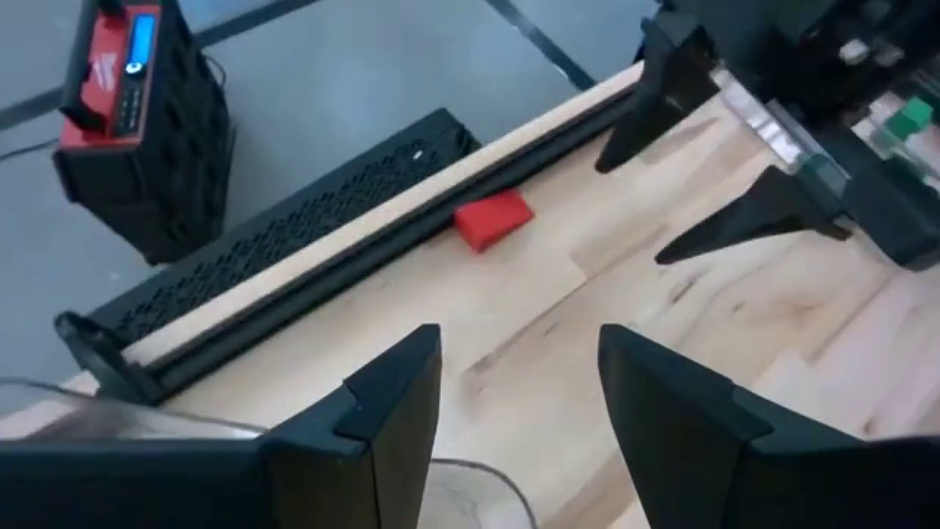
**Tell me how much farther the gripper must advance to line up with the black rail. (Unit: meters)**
~0.196 metres.

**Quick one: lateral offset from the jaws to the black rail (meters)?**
0.120 metres to the left.

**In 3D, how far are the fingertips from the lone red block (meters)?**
~0.249 metres.

